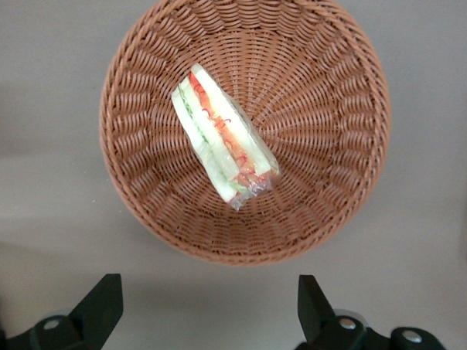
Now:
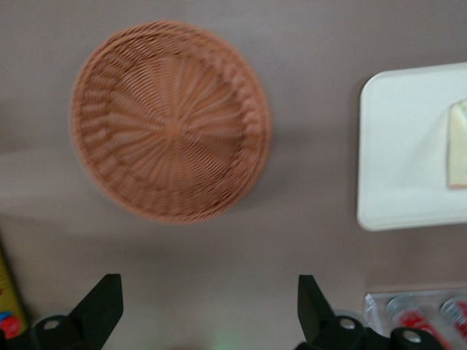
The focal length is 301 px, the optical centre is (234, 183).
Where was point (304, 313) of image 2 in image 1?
on the gripper
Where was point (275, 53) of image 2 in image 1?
[390, 36]
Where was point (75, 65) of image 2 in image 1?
[109, 39]
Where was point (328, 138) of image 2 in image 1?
[447, 156]
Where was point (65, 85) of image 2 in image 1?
[93, 67]
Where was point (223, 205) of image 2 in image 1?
[308, 243]
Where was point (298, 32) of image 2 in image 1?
[425, 7]
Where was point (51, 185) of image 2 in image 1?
[60, 204]
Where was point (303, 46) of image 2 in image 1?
[430, 27]
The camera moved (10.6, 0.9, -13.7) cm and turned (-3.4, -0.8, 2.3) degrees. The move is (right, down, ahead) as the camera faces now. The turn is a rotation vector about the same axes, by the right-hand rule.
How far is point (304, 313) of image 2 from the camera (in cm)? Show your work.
In image 1: it moves with the camera, so can't triangulate
Estimated depth ≈ 13.4 cm
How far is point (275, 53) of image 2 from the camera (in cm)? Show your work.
In image 1: (390, 36)
Lens distortion: small
Corrected for the turn = (390, 36) rotated by (3.4, 0.8, -2.3) degrees = (394, 5)
Disparity in x = 394 - 275 = 119 px
Pixels from centre = 394 - 234 = 160 px
Depth = (focal length * move right - pixels from centre * move ahead) / disparity = (301 * 10.6 - 160 * (-13.7)) / 119 = (3190.6 - (-2192)) / 119 = 5382.6 / 119 = 45.2 cm
